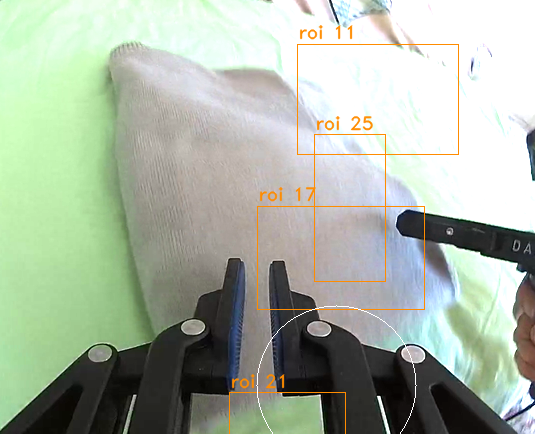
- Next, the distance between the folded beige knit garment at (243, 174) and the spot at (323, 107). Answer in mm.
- Estimated: 151 mm.
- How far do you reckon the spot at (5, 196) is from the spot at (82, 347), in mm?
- It comes to 124 mm.
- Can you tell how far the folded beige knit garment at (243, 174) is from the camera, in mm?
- About 181 mm.
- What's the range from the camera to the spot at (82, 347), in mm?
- 136 mm.
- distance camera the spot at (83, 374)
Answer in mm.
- I'd estimate 58 mm.
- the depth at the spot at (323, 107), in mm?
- Its depth is about 286 mm.
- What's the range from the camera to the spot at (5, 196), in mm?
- Close to 160 mm.
